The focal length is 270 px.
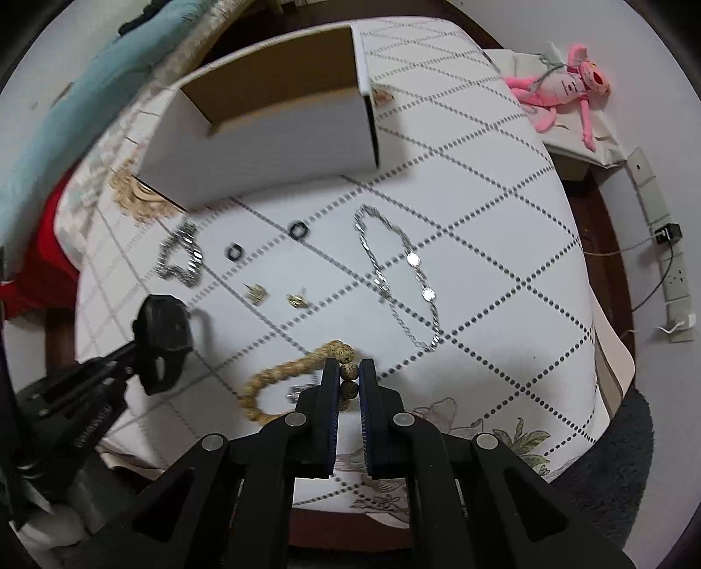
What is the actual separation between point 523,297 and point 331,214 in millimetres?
141

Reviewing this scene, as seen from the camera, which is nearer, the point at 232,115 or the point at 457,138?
the point at 457,138

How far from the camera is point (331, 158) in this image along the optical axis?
16.7 centimetres

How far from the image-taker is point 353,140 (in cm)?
15.1

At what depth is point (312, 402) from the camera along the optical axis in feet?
0.300

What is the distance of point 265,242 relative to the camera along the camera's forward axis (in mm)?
187

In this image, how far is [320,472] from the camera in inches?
2.47

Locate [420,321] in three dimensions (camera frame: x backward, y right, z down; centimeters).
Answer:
(-15.9, 4.3, 1.5)

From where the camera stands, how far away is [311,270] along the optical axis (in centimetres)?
17.7

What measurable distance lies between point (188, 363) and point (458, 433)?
0.660 ft

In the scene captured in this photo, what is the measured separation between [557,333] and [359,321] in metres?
0.134

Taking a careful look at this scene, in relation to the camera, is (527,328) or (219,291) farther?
(219,291)

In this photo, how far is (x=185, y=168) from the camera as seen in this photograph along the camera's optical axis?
0.501 ft

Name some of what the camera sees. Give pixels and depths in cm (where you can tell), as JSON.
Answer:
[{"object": "wooden bead bracelet", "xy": [284, 372]}, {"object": "white box", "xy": [271, 131], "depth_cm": 13.5}, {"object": "counter", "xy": [482, 272], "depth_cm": 15.6}]

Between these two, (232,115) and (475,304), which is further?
(232,115)

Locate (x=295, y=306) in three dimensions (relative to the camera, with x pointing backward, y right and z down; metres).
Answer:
(-0.174, -0.035, 0.006)

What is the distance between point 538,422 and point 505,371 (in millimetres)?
47

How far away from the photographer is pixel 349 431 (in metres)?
0.154
